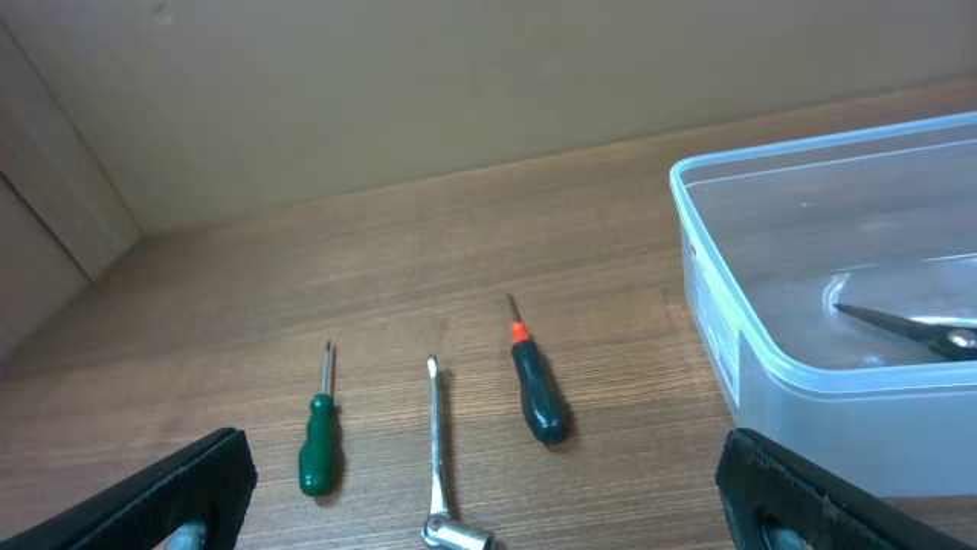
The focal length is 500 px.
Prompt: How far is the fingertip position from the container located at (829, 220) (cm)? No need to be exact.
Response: 32 centimeters.

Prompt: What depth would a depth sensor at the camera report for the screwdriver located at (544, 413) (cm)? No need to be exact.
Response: 28 centimeters.

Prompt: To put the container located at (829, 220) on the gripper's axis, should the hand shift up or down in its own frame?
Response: Down.

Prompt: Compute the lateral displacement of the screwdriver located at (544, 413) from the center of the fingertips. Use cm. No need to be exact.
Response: Right: 3 centimeters.

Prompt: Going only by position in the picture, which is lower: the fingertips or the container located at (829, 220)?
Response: The fingertips.

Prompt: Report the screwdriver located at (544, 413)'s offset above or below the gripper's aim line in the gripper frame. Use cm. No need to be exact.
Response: Down: 12 centimeters.

